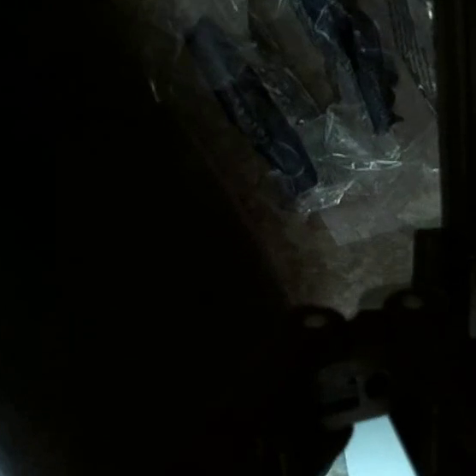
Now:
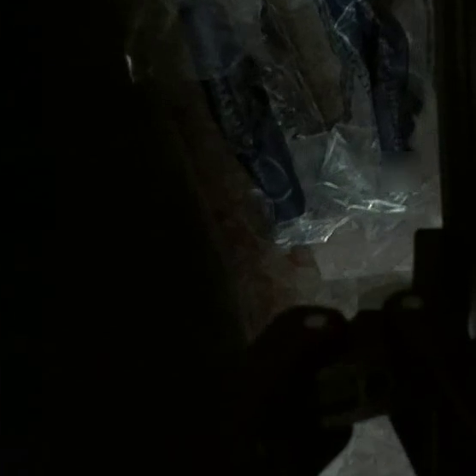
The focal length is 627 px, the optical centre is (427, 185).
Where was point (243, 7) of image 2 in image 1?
[234, 23]
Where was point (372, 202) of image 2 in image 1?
[372, 163]
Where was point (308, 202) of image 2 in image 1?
[319, 173]
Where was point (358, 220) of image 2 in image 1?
[362, 182]
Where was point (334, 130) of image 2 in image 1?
[328, 111]
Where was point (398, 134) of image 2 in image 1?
[383, 105]
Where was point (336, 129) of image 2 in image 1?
[330, 110]
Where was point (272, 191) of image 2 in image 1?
[289, 170]
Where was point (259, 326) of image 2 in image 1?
[294, 287]
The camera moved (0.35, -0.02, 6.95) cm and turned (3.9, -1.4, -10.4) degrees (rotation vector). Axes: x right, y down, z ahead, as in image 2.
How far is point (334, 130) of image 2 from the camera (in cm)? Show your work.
Match in image 1: (328, 111)
Lens distortion: small
Without the rotation = (328, 111) rotated by (-3.9, 1.4, 10.4) degrees = (355, 139)
Disparity in x = 355 − 334 = 21 px
Pixels from centre = 355 − 427 = -72 px
Depth = (focal length × move right − pixels from centre × move ahead) ÷ disparity = (627 × 0.35 − (-72) × 6.95) ÷ 21 = (219.45 − (-500.4)) ÷ 21 = 719.85 ÷ 21 = 34.3 cm
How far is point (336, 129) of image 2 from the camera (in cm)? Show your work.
Match in image 1: (330, 110)
Lens distortion: small
Without the rotation = (330, 110) rotated by (-3.9, 1.4, 10.4) degrees = (357, 138)
Disparity in x = 357 − 336 = 21 px
Pixels from centre = 357 − 427 = -70 px
Depth = (focal length × move right − pixels from centre × move ahead) ÷ disparity = (627 × 0.35 − (-70) × 6.95) ÷ 21 = (219.45 − (-486.5)) ÷ 21 = 705.95 ÷ 21 = 33.6 cm
